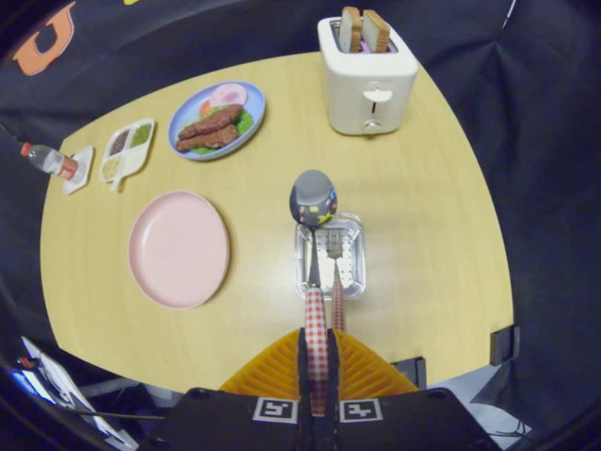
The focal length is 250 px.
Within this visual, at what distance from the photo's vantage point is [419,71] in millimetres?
439

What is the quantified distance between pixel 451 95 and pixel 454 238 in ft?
2.490

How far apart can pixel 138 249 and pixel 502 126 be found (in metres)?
1.044

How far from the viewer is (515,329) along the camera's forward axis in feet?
0.851

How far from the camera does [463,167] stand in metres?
0.371

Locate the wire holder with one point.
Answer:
[330, 256]

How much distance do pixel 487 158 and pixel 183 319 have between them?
3.413 feet

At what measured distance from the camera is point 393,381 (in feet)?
0.249

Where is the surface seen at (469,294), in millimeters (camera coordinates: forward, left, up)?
(308, -255, -123)

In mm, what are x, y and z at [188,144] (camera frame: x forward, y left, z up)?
(411, 210, 169)

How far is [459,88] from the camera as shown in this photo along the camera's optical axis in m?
0.646

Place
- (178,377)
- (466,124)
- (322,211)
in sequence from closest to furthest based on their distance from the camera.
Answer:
(322,211) < (178,377) < (466,124)

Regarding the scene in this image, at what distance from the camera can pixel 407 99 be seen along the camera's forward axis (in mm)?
307

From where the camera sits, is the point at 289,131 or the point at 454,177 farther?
the point at 289,131

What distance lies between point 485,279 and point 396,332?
0.174m

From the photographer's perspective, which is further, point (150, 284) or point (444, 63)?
point (444, 63)

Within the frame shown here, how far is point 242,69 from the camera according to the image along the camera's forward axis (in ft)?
1.589

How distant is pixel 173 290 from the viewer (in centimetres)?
36.5
